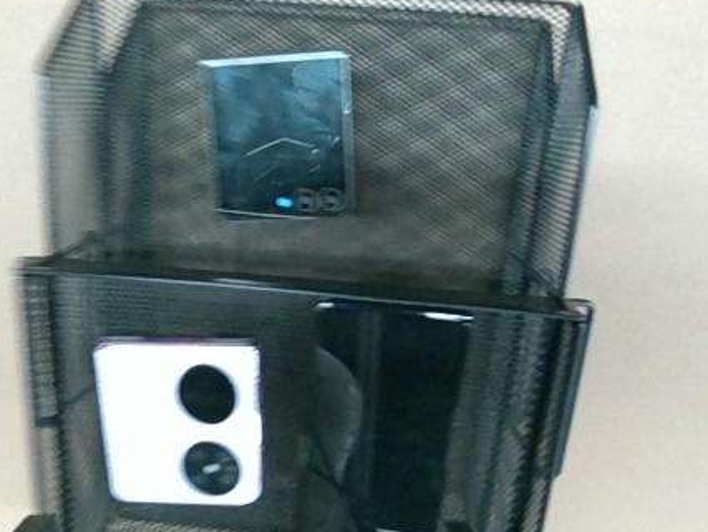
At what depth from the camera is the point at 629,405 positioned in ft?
1.47

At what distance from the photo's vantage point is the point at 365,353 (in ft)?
0.97

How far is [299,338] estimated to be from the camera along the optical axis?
1.012 feet

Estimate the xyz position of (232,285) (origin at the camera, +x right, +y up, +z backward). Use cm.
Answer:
(-5.3, -0.9, -27.5)

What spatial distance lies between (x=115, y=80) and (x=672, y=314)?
0.38m

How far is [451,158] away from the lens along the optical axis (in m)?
0.41

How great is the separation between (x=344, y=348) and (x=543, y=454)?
108 mm

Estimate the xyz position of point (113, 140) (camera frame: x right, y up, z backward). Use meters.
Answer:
(-0.139, 0.073, -0.365)

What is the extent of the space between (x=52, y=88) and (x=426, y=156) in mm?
221

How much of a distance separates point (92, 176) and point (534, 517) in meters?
0.29

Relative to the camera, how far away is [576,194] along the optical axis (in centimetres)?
28.9

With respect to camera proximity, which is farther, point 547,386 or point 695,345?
point 695,345

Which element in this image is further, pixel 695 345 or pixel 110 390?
pixel 695 345

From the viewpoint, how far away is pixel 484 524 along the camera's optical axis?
0.40 metres

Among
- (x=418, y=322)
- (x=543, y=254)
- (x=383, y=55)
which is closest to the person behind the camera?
(x=418, y=322)

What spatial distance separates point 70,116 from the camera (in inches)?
12.13

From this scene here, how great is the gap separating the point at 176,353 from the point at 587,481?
0.32 metres

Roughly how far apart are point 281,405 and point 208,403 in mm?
40

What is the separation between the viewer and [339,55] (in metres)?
0.32

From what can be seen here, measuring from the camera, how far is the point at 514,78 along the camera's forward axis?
0.40m

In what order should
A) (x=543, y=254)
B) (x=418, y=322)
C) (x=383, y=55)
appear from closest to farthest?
(x=418, y=322) < (x=543, y=254) < (x=383, y=55)

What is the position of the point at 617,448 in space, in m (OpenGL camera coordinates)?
(0.182, -0.127, -0.455)

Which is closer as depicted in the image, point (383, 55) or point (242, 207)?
point (242, 207)
